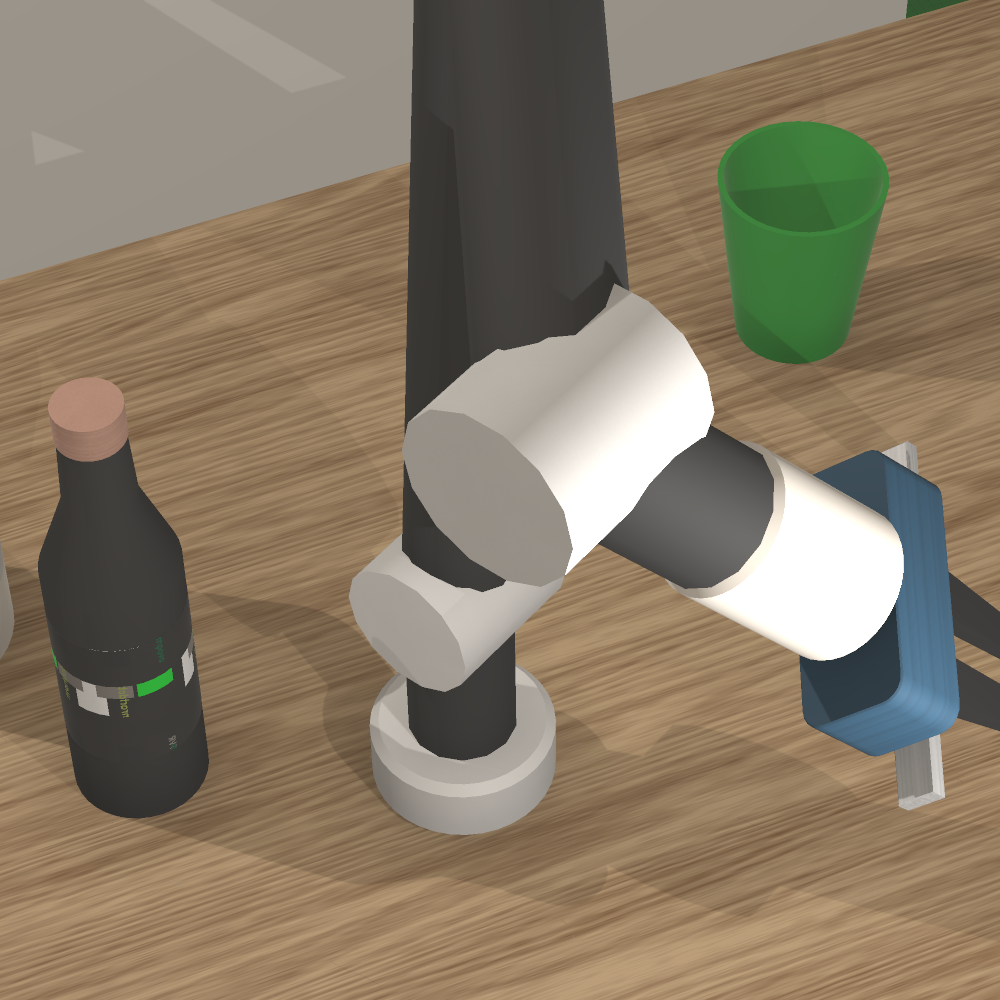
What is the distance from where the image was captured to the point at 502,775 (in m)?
1.400

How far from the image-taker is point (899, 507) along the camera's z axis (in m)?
1.032

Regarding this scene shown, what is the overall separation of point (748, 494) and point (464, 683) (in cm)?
42.1

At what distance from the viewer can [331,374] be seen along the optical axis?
5.295ft

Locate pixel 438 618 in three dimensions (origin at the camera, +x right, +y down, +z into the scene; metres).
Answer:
(-0.025, 0.048, 1.315)

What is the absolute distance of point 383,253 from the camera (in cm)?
167.2

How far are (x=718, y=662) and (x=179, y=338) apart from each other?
0.337m

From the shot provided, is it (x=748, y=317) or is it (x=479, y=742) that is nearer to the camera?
(x=479, y=742)

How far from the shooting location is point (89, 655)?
4.428 ft

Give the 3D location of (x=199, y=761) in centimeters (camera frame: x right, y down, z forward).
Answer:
(-13.2, 11.5, 143.1)

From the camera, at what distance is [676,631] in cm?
149.9

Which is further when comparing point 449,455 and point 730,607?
point 730,607

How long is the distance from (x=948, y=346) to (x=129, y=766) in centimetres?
48.1

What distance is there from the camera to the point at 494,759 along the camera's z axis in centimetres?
140.6

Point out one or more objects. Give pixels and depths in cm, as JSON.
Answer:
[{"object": "bottle", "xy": [118, 617], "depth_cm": 133.1}]

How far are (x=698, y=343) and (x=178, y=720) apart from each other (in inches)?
14.66

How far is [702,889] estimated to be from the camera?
1.401 meters

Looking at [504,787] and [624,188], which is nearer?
[504,787]
